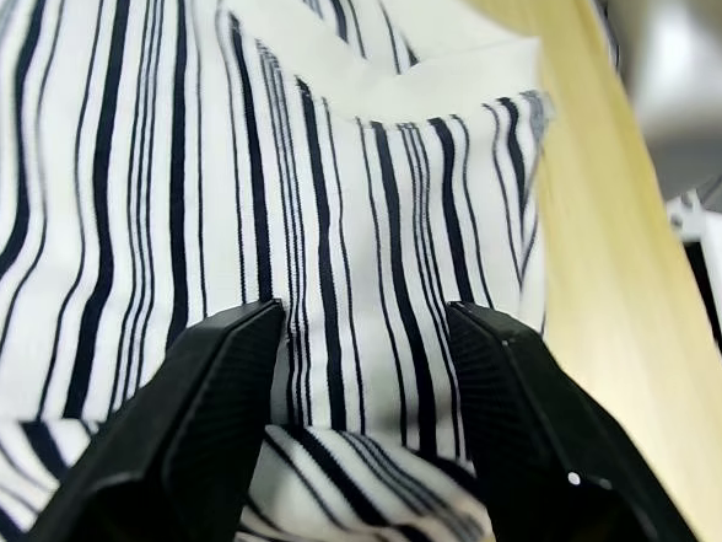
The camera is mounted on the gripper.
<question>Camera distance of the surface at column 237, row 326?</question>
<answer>3.0 inches</answer>
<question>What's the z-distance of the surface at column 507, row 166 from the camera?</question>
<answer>4.7 inches</answer>
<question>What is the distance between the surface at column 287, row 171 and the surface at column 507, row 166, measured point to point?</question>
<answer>2.7 inches</answer>
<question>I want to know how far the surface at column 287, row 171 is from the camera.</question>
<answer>4.5 inches</answer>
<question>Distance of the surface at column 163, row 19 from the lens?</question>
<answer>4.9 inches</answer>
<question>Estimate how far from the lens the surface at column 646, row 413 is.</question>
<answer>4.0 inches</answer>
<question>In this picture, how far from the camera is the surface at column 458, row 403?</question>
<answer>3.7 inches</answer>
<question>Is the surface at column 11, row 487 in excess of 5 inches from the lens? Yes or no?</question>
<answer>no</answer>
